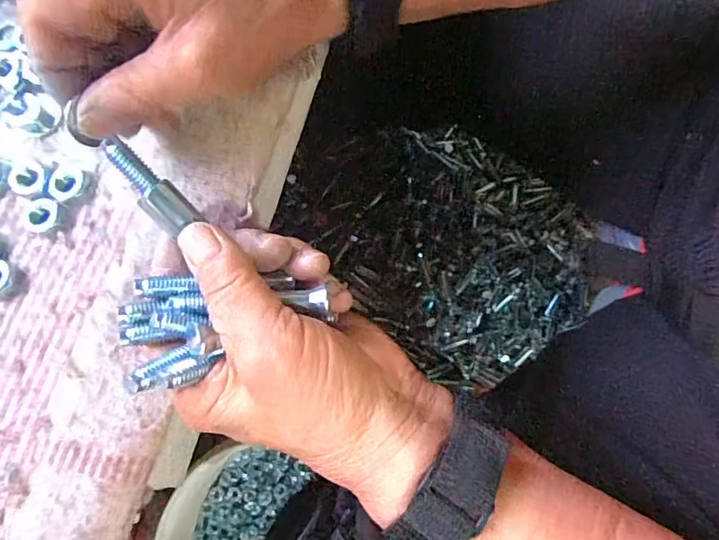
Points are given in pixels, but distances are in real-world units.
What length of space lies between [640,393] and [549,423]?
0.185ft

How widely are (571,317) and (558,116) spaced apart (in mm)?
280

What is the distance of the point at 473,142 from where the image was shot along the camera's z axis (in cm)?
71.7

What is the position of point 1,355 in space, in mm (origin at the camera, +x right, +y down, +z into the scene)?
(-148, 35, 212)

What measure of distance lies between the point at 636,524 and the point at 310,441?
134 mm

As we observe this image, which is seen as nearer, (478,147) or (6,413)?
(6,413)

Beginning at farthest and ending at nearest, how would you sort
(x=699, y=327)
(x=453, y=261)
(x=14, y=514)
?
(x=453, y=261) → (x=699, y=327) → (x=14, y=514)

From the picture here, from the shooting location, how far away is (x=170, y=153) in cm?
22.9

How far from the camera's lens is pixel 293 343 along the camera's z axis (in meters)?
0.162

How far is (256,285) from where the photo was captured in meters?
0.171

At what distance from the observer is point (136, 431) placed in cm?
20.1

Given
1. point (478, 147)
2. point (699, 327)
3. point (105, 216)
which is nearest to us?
point (105, 216)

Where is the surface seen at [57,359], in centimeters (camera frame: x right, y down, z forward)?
(-12.2, 3.6, 20.6)

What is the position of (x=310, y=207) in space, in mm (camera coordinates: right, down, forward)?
(-68, -89, 702)

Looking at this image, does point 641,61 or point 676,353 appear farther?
point 641,61

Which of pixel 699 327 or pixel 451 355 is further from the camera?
pixel 451 355

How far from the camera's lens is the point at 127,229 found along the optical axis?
225mm

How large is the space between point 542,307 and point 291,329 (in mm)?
545

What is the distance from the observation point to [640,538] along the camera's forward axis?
0.600 ft

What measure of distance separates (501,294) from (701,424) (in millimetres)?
355

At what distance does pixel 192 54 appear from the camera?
0.582 feet

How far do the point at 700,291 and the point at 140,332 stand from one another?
311 mm

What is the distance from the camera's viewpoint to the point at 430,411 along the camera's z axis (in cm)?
18.9
